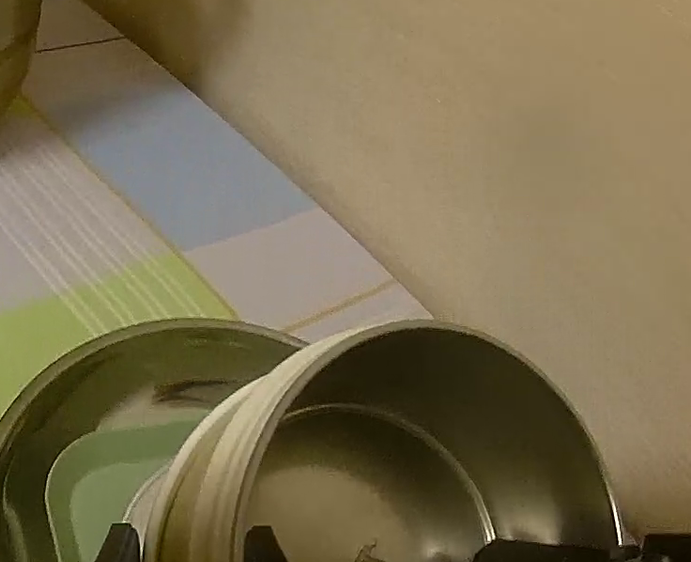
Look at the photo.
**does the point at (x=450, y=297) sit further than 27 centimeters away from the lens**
yes

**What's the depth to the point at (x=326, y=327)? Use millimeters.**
401 millimeters

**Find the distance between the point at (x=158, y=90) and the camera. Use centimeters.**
50.0 centimeters

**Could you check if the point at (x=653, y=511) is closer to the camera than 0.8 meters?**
yes

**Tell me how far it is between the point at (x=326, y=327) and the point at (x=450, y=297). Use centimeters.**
9.5 centimeters

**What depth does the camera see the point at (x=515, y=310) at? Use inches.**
16.7 inches

